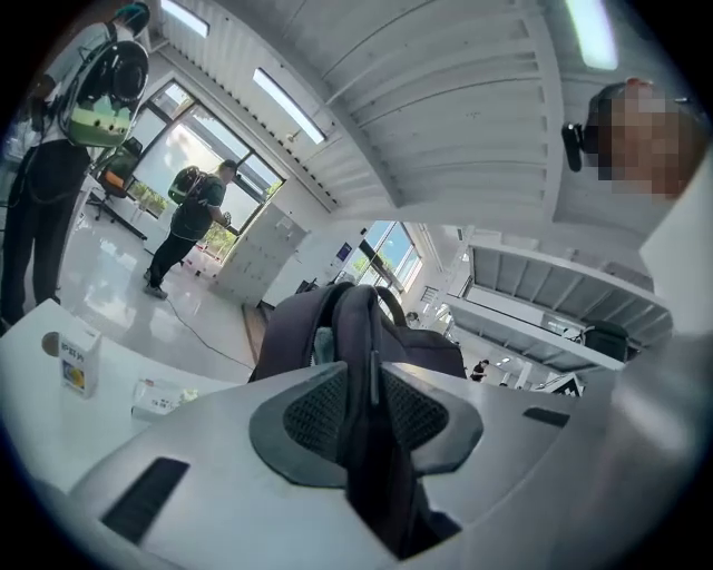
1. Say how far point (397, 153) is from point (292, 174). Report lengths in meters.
I get 2.314 meters.
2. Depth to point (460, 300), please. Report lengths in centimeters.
The depth is 84.5 centimeters.
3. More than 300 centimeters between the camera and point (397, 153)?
no
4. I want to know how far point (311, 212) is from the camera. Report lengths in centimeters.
It's 345.1 centimeters away.
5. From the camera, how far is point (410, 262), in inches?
I'd say 247.4 inches.
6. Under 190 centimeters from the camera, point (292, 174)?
no
